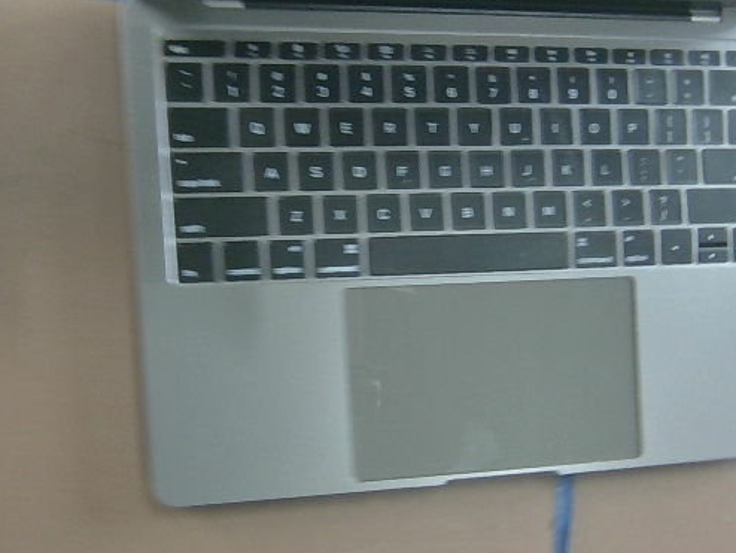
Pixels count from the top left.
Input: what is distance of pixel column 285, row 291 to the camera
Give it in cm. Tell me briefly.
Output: Seen from the camera, pixel column 285, row 291 lies at a depth of 29.9 cm.
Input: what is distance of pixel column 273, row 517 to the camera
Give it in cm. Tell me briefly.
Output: Seen from the camera, pixel column 273, row 517 lies at a depth of 30.2 cm.
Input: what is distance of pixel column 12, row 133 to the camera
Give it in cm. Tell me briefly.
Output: Seen from the camera, pixel column 12, row 133 lies at a depth of 28.8 cm.
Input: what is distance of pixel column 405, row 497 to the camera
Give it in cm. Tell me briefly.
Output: Seen from the camera, pixel column 405, row 497 lies at a depth of 31.2 cm.
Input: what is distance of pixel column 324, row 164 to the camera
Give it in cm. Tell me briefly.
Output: Seen from the camera, pixel column 324, row 164 lies at a depth of 30.2 cm.
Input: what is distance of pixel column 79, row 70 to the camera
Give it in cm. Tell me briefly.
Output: Seen from the camera, pixel column 79, row 70 lies at a depth of 29.2 cm.
